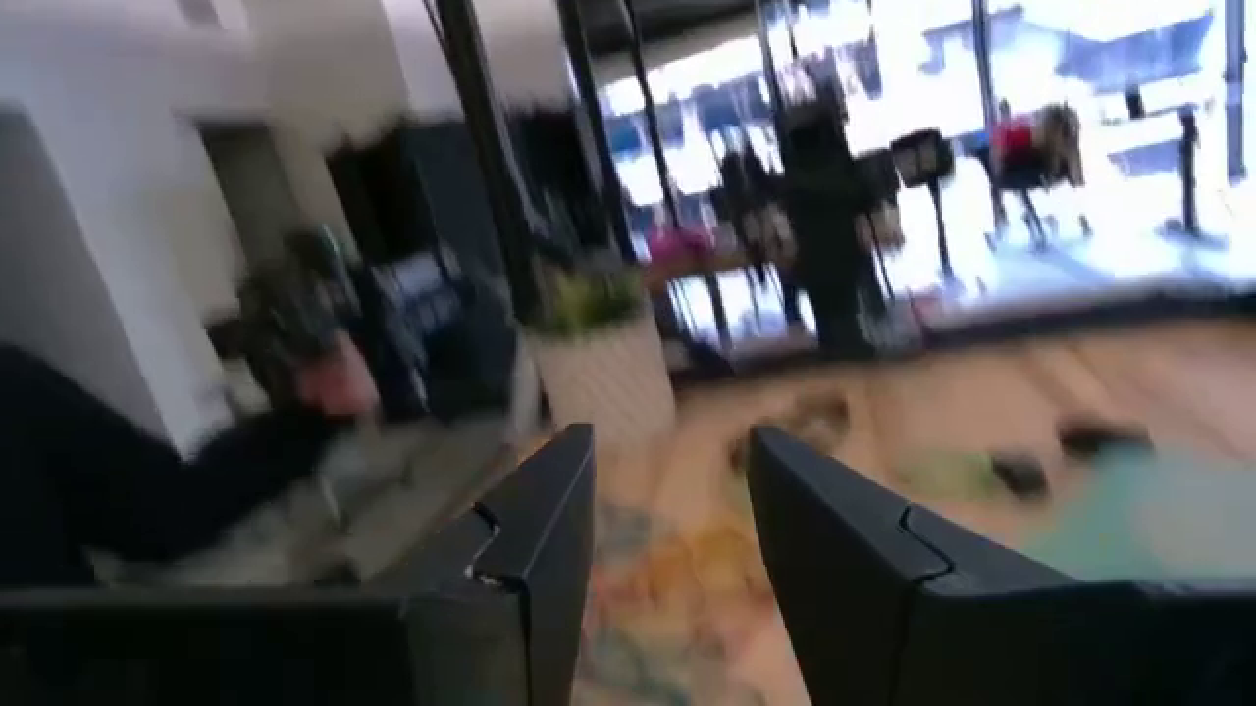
Set the gripper width for the white pot at [603, 369]: how wide is it?
12.2cm
At what distance from the camera does the white pot at [603, 369] appear?
62.3cm
